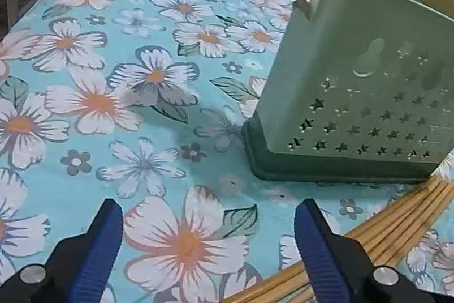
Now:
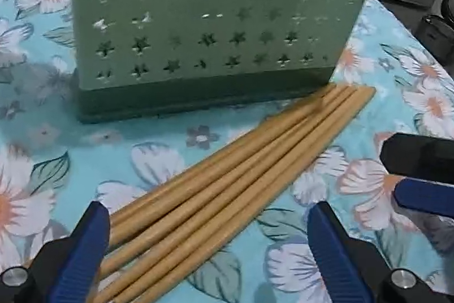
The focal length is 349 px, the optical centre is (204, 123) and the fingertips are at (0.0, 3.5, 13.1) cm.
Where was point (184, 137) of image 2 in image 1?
[338, 206]
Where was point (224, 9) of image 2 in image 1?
[394, 113]
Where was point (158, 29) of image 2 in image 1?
[348, 119]
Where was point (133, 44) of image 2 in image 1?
[326, 126]
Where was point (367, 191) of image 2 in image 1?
[450, 268]
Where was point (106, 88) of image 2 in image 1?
[290, 154]
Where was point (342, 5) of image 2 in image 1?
out of view
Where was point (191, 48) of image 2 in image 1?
[361, 137]
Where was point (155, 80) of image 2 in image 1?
[326, 155]
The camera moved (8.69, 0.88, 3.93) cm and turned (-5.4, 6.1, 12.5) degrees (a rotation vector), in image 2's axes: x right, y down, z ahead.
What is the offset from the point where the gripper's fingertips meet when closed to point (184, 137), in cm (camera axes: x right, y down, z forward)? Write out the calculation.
Match in image 1: (338, 206)
Lens distortion: too large to triangulate
Depth by eye ≈ 19.6 cm
Right of the camera = (x - centre x) · depth / focal length = (184 - 204) · 19.6 / 349 = -1.1 cm
Down from the camera = (y - centre y) · depth / focal length = (137 - 123) · 19.6 / 349 = 0.8 cm
From the fingertips = (right, down, depth) - fingertips = (-1.1, 0.8, 19.6) - (0.0, 3.5, 13.1) = (-1.1, -2.7, 6.5) cm
Between the fingers? no
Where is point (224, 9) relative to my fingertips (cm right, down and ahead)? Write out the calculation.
Match in image 1: (394, 113)
Lens distortion: too large to triangulate
Depth by eye ≈ 17.5 cm
Right of the camera ≈ 1.0 cm
Down from the camera ≈ -5.9 cm
From the fingertips = (right, down, depth) - fingertips = (1.0, -5.9, 17.5) - (0.0, 3.5, 13.1) = (1.0, -9.4, 4.4) cm
Between the fingers? no
